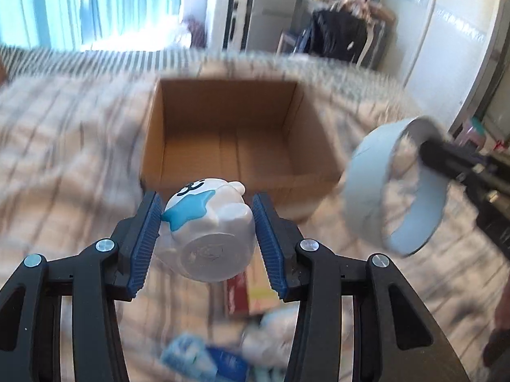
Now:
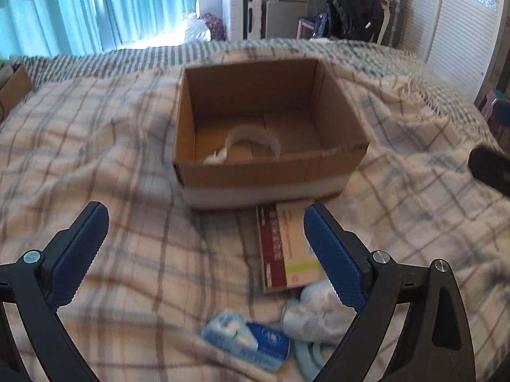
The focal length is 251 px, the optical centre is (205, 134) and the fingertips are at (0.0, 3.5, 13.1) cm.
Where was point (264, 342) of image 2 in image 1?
[222, 367]
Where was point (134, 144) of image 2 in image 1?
[101, 151]
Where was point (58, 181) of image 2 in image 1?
[22, 184]
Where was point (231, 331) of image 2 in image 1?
[190, 356]
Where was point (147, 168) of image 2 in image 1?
[113, 178]
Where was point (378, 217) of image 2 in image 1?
[344, 245]
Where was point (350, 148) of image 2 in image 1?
[321, 178]
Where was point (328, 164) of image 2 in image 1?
[297, 190]
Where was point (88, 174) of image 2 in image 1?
[53, 179]
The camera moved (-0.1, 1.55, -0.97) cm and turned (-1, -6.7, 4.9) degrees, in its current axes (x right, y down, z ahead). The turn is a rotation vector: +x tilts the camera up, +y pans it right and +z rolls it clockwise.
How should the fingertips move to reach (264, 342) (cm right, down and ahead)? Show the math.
Same point in image 1: (222, 367)
Lens distortion: too large to triangulate
Depth by eye ≈ 15.3 cm
Right of the camera ≈ 5.0 cm
Down from the camera ≈ 17.6 cm
Offset = (right, down, depth) − fingertips = (5.0, 17.6, 15.3) − (0.0, 3.5, 13.1) = (5.0, 14.1, 2.2) cm
Would closing now pinch that exact spot? no
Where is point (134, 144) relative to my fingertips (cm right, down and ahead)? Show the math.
Same point in image 1: (101, 151)
Lens distortion: too large to triangulate
Depth by eye ≈ 35.0 cm
Right of the camera ≈ -10.1 cm
Down from the camera ≈ 1.4 cm
Offset = (right, down, depth) − fingertips = (-10.1, 1.4, 35.0) − (0.0, 3.5, 13.1) = (-10.1, -2.1, 21.9) cm
Would closing now pinch that exact spot? no
